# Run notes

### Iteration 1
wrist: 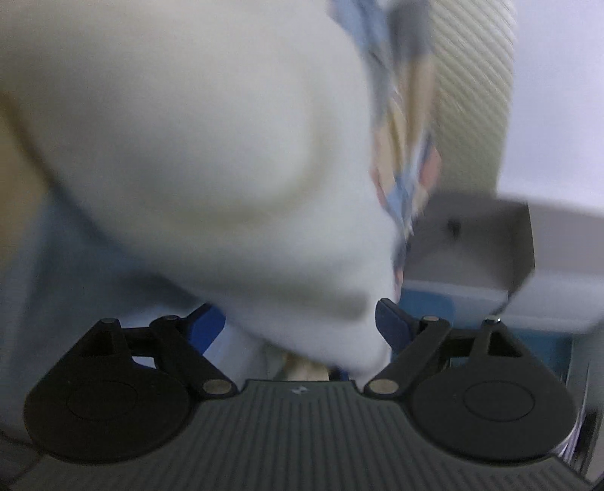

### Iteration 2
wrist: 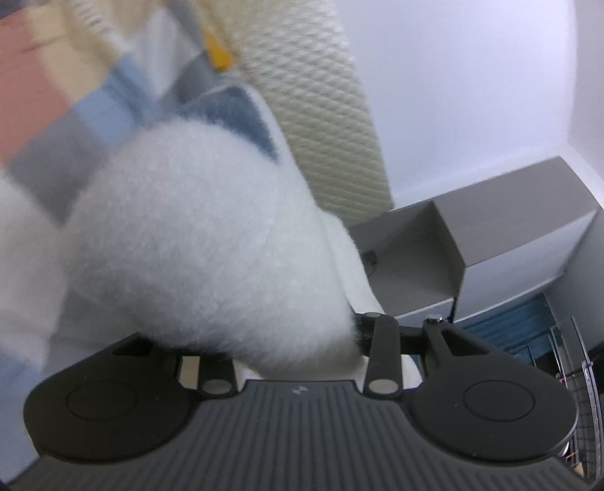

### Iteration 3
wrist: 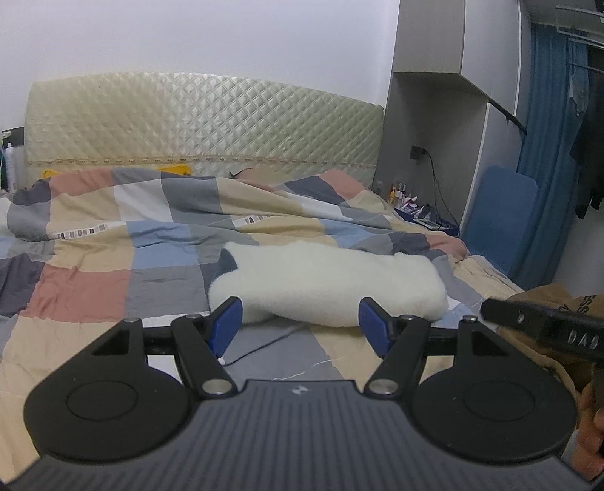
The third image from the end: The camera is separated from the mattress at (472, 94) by 933 millimetres.
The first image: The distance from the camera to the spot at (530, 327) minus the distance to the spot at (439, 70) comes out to 757 millimetres.
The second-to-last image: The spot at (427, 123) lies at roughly 1224 millimetres from the camera.
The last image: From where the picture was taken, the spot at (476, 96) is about 1261 millimetres away.
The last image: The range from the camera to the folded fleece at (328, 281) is 475 millimetres.
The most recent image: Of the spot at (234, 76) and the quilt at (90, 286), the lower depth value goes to the quilt at (90, 286).
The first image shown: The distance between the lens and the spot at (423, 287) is 1669 millimetres.
